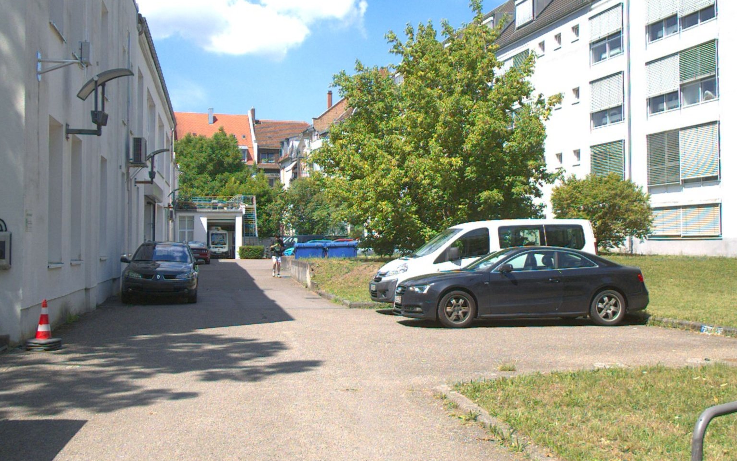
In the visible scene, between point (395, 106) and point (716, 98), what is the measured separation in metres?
13.4

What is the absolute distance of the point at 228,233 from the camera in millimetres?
68399

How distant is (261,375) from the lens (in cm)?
829

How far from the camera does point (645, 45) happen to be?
35113 mm

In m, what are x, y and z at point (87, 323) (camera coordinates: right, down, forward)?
(-5.07, 1.60, 13.97)

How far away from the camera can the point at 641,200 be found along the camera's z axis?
3060cm

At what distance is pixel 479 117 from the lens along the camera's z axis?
23.3 metres

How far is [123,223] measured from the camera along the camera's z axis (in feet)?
68.0

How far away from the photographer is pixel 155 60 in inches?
1228

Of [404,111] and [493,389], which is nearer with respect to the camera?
[493,389]

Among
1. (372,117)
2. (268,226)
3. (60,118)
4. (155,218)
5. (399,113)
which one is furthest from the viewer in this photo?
(268,226)

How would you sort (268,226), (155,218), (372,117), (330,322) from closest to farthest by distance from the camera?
(330,322), (372,117), (155,218), (268,226)

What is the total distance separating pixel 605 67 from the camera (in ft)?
125

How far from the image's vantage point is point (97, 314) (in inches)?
624

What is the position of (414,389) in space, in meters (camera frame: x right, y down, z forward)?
(0.44, 1.46, 7.58)

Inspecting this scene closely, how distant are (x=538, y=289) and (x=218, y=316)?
6.38 meters

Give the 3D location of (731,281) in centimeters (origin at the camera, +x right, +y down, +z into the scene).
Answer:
(1086, 145, 2366)

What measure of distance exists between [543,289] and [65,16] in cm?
936

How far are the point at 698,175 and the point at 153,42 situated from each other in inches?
869

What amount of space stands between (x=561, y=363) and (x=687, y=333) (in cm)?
443

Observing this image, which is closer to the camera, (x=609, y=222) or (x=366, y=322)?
(x=366, y=322)

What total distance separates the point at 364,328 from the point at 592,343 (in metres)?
4.05
